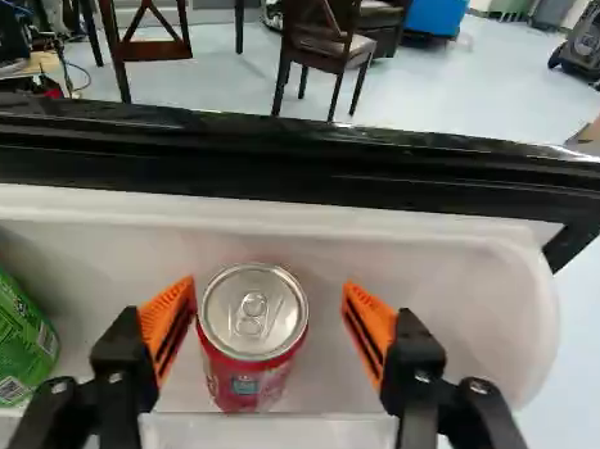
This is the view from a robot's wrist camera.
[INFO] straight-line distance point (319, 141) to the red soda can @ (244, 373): 11.0 cm
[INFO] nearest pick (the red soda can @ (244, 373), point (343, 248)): The red soda can @ (244, 373)
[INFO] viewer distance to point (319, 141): 13.0 cm
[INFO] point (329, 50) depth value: 155.1 cm
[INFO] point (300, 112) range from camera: 201.7 cm
